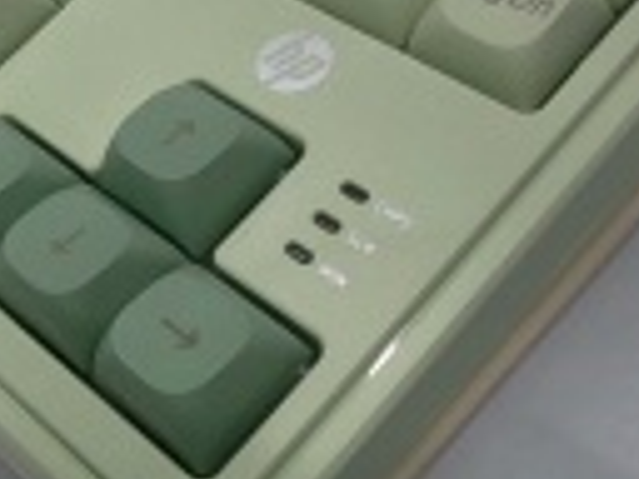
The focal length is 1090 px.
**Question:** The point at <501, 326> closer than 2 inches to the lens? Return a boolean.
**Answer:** False

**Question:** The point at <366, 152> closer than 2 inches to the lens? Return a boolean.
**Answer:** False

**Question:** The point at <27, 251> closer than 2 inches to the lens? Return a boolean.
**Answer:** False

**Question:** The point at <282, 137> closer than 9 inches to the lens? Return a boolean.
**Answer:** True

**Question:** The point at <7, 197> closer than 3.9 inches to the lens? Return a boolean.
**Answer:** False

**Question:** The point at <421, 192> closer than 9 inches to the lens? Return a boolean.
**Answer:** True

